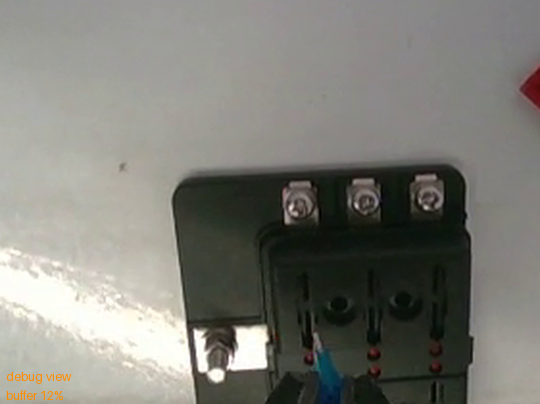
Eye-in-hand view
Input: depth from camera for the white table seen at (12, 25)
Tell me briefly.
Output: Roughly 18.1 cm from the viewpoint.
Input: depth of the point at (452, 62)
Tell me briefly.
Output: About 18.0 cm.
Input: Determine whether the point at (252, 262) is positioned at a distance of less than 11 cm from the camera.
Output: no
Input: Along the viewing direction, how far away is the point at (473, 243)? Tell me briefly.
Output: About 19.1 cm.
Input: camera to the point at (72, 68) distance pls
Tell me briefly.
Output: Somewhere near 18.3 cm.
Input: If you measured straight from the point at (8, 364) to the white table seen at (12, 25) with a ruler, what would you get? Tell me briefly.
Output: Around 8.5 cm, point to point.
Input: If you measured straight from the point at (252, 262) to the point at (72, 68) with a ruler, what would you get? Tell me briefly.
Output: 6.1 cm
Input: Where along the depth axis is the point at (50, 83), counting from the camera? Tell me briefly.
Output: Maybe 18.4 cm.
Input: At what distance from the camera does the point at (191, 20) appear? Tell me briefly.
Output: Somewhere near 17.9 cm.
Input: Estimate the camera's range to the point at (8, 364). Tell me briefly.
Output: Close to 20.2 cm.
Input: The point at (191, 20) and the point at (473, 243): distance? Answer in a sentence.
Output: My estimate is 8.7 cm.
